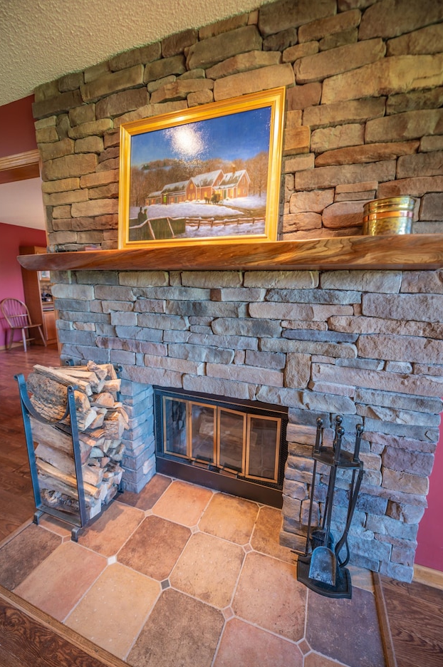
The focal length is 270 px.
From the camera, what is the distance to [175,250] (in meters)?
1.13

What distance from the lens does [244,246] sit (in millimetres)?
1038

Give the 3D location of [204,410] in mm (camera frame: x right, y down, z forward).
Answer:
(-115, 510, 1793)

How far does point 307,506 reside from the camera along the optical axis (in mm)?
1387

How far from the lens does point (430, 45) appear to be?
96cm

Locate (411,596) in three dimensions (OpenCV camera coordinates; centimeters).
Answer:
(87, 121, 124)

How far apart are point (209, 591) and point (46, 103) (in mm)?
2742

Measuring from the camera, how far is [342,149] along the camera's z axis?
110 centimetres

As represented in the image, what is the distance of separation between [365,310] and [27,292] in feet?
20.0

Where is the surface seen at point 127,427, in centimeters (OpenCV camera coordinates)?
(-58, 58, 168)

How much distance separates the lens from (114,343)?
1.66 metres

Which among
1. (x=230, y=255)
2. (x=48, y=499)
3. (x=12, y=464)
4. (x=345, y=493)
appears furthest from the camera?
(x=12, y=464)

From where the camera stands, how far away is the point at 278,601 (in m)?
1.20

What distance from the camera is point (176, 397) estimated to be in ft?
5.87

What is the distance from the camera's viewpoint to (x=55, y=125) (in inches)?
64.1

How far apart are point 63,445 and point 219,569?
1.02 metres

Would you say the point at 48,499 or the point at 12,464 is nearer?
the point at 48,499

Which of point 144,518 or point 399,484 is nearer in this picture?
point 399,484

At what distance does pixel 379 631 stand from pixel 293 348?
120 cm

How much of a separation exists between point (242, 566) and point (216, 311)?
4.15 feet

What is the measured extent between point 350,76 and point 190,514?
2.28 meters

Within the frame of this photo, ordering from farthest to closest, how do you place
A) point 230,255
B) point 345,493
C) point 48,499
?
point 48,499, point 345,493, point 230,255

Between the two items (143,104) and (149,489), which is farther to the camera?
(149,489)
